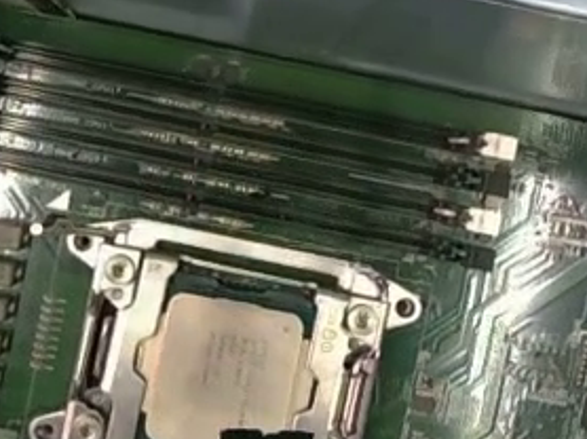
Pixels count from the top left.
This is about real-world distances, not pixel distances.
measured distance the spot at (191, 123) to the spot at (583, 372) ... 5 inches
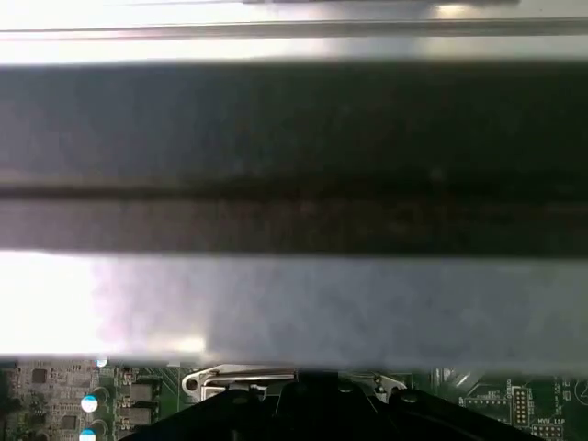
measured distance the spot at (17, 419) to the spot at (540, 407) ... 10 inches
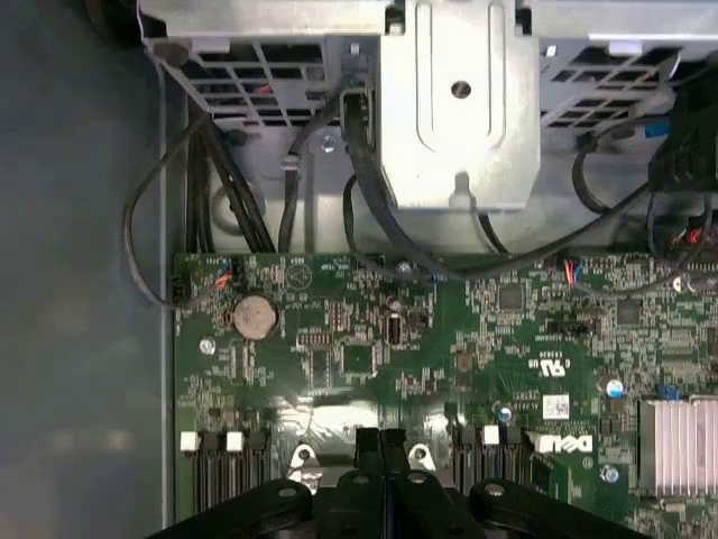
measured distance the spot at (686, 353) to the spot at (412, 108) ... 7 inches
